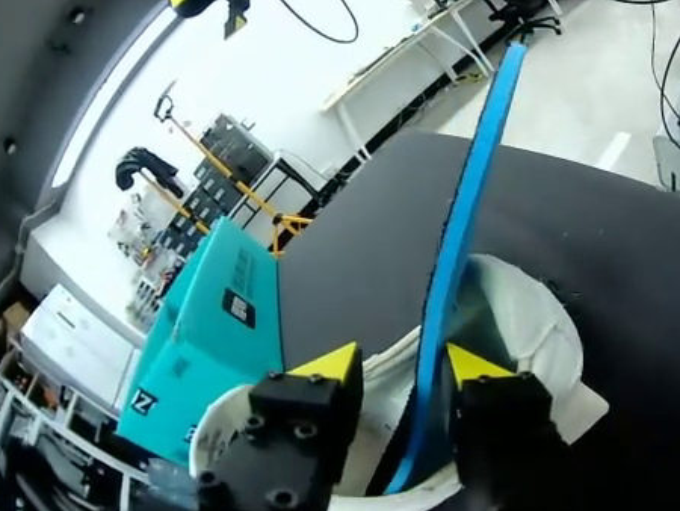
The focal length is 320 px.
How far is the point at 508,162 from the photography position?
319 mm

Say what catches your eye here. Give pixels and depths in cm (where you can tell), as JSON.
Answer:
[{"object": "insole", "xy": [460, 224]}, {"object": "shoebox", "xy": [207, 331], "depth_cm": 35.1}, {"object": "shoe", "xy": [541, 331], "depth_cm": 9.7}]

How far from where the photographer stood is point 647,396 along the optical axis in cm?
9.9

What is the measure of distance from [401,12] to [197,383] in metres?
3.413

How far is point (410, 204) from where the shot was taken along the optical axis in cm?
42.4

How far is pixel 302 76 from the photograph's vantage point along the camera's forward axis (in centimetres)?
264.6

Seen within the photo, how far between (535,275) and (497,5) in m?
3.481

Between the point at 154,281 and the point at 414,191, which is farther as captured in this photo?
the point at 154,281

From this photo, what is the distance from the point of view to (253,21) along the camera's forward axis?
7.574ft

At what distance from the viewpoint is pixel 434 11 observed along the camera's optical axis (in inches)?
90.69

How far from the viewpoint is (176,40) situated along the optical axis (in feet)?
7.322

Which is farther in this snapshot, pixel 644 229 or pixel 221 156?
pixel 221 156

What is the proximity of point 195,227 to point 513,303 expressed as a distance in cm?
294.0

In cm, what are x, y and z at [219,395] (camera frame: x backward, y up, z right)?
(-34.8, -17.1, -15.4)

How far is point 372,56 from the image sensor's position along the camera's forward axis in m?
2.534

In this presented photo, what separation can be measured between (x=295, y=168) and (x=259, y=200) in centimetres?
75.5

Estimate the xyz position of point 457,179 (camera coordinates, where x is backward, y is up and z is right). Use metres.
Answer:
(-0.378, 0.097, 0.148)

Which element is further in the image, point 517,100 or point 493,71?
point 493,71
